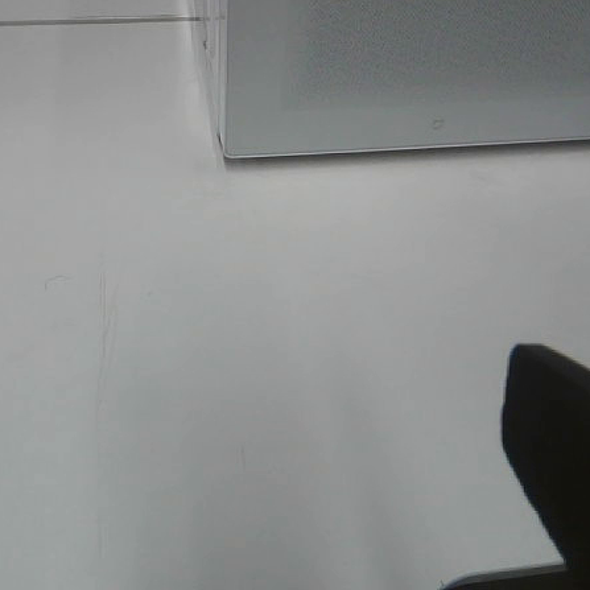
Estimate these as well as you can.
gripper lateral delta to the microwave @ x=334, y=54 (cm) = right 7.2
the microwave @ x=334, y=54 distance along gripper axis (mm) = 391
